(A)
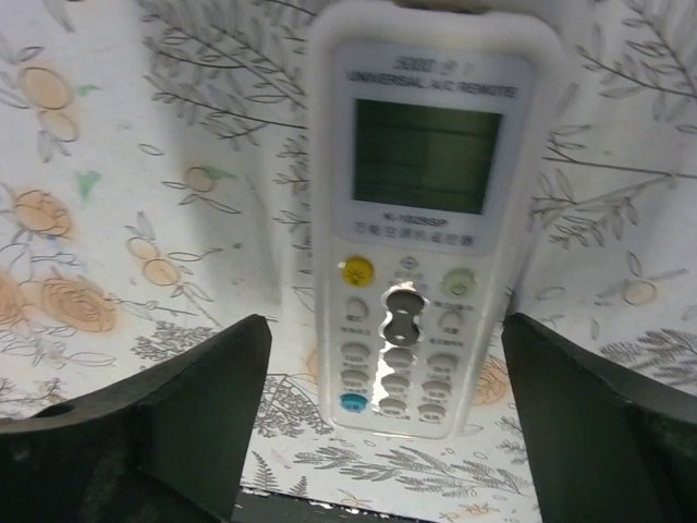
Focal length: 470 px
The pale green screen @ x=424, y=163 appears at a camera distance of ten centimetres.
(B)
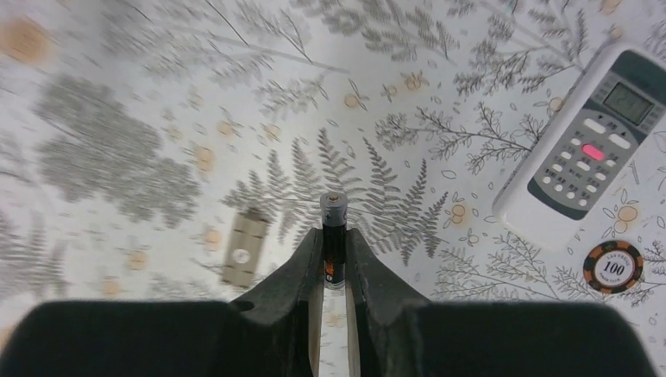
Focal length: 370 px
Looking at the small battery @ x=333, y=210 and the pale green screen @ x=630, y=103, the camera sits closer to the small battery.
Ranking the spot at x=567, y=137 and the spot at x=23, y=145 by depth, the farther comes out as the spot at x=23, y=145.
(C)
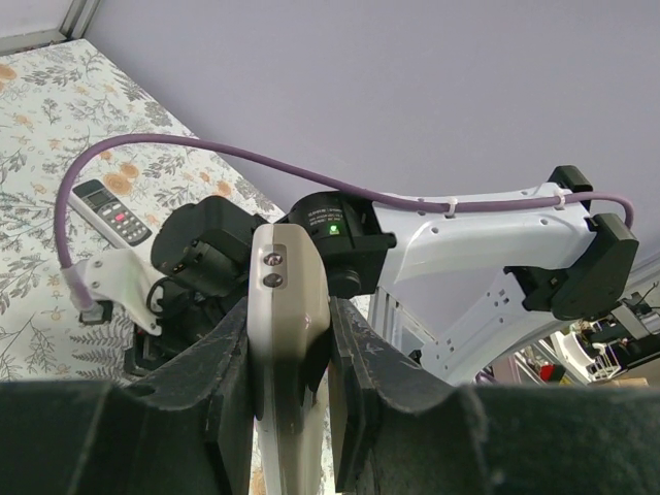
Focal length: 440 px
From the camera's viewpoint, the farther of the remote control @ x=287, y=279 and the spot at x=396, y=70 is the spot at x=396, y=70.
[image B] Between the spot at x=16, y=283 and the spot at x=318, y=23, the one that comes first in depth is the spot at x=318, y=23.
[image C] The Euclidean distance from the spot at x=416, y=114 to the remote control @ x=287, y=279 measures seventy centimetres.
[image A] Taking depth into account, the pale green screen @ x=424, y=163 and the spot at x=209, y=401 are seven centimetres apart.
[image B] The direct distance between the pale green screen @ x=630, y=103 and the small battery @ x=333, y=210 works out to twenty-one centimetres.
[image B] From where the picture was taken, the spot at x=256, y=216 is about twenty-seven centimetres away.
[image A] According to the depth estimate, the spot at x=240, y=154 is thirteen centimetres from the camera.
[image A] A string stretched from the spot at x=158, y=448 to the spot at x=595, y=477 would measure eight centimetres.
